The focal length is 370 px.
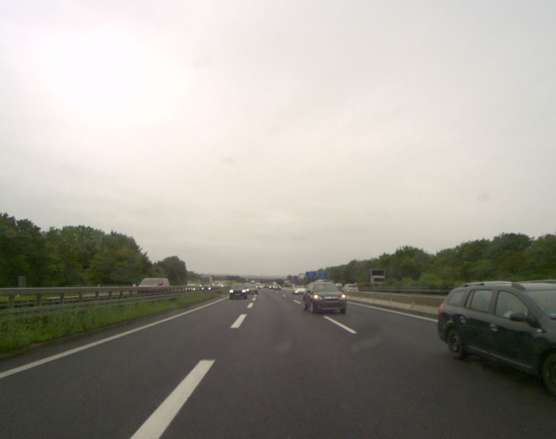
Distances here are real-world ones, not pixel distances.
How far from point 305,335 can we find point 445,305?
4.91 meters

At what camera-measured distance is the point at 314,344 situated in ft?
31.8

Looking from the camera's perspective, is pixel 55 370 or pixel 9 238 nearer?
pixel 55 370

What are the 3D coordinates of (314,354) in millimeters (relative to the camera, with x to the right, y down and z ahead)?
(861, 3178, 8270)

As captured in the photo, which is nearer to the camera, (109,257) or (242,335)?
(242,335)

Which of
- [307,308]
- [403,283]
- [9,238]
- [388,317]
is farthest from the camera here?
[403,283]

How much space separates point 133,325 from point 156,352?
25.4ft

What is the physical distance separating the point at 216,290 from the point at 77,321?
3730 centimetres

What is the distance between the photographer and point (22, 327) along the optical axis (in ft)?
30.8

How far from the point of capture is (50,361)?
8089 millimetres

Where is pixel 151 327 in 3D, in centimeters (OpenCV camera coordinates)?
(-526, 446, 1457)

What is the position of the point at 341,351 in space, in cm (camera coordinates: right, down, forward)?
(155, 324, 862)

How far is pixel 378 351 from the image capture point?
846 centimetres

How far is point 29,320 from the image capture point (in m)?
9.96

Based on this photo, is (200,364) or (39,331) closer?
(200,364)

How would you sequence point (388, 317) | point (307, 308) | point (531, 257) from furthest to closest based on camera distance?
point (531, 257) > point (307, 308) > point (388, 317)

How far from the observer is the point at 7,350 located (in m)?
8.09

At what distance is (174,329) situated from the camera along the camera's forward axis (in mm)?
13684

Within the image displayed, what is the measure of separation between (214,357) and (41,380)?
11.4ft

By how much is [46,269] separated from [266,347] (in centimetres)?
4501

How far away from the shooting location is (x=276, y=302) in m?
31.8

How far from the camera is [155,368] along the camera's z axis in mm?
7025

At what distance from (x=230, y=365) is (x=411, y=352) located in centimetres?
429
